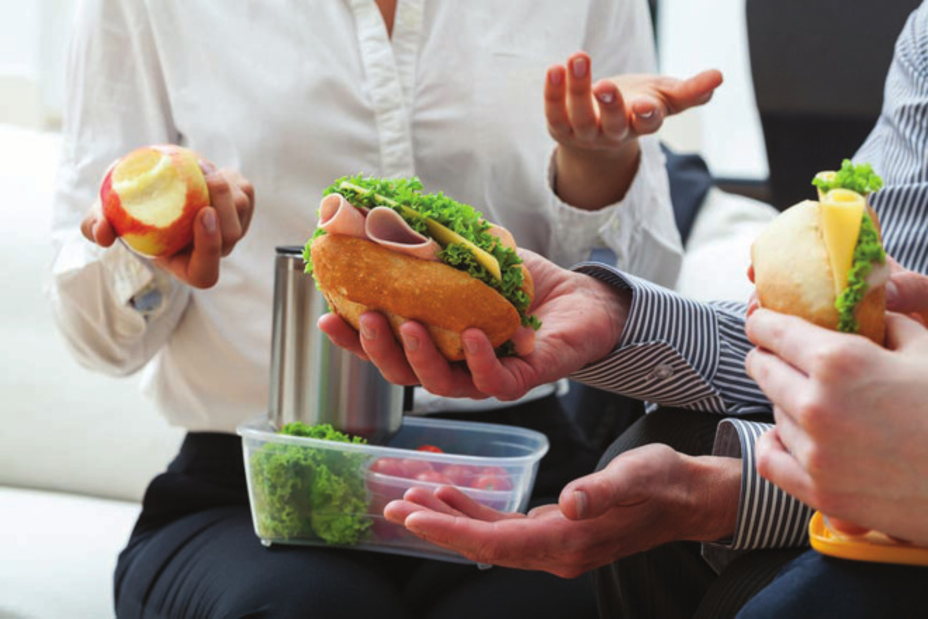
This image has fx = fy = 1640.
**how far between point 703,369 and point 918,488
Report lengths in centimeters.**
26.0 cm

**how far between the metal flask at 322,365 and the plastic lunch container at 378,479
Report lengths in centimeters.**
9.2 cm

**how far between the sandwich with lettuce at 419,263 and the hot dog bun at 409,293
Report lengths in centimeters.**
1.8 cm

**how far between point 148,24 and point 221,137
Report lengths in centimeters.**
10.4 cm

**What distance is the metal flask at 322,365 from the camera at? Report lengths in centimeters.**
111.9 cm

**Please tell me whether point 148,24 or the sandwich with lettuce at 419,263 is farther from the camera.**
Point 148,24

